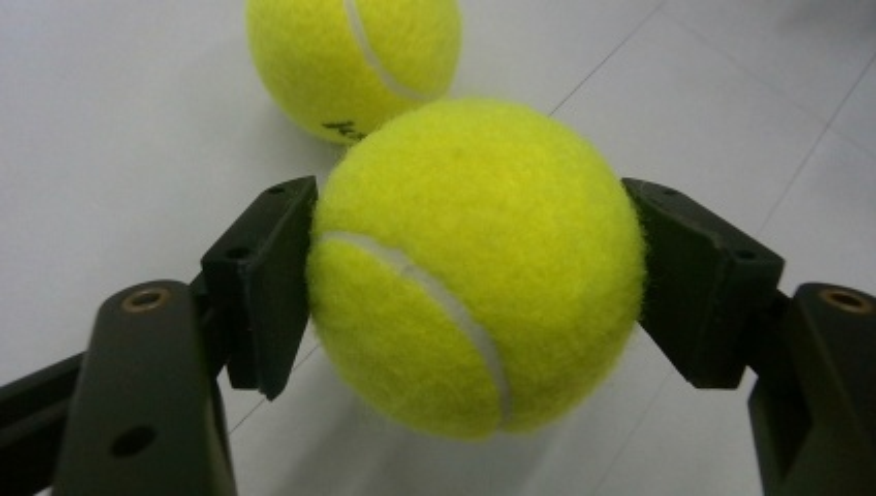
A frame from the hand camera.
Looking at the picture, what's the actual width of the tennis ball seen at (476, 261)? Use m. Digits only.
0.067
Depth estimate for the tennis ball seen at (476, 261), please. Use m. Digits only.
0.075
